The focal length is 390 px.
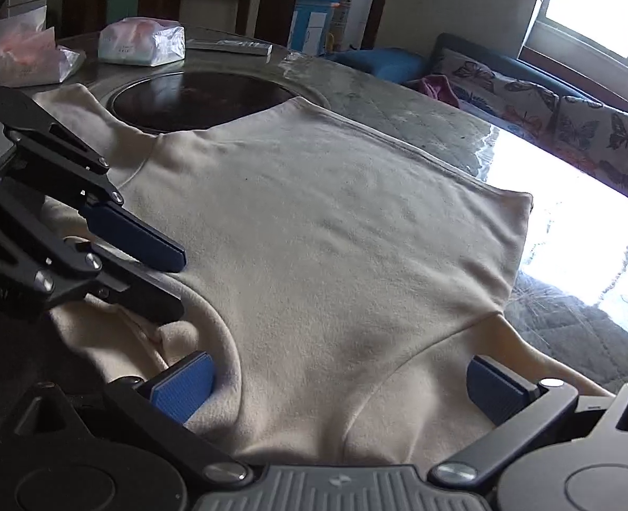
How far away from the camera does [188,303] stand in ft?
0.562

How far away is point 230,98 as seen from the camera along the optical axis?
1.414 ft

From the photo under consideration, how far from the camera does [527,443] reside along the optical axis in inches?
2.40

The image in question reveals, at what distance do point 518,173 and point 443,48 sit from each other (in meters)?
1.569

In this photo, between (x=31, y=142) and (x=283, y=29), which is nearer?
(x=31, y=142)

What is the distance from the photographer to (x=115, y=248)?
0.630 ft

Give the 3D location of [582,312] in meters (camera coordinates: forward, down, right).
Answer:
(0.235, 0.042, 0.197)

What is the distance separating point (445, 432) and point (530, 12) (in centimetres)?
207.5

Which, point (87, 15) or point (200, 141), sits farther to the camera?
point (87, 15)

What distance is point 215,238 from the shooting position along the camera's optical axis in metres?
0.222

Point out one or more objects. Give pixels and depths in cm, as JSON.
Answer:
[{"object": "dark round hotplate", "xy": [198, 102], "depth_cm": 40.8}, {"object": "remote", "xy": [235, 46], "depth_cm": 60.4}, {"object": "table", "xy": [604, 289], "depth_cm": 26.5}]

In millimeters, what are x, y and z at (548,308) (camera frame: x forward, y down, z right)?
(232, 36, 161)

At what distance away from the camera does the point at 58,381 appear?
13.8 centimetres

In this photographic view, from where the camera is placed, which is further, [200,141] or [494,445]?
[200,141]

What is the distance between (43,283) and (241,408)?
0.289 ft

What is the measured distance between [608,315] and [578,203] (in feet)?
0.704

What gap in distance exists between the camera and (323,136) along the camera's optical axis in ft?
1.178

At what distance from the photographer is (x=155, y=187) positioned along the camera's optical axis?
0.811ft
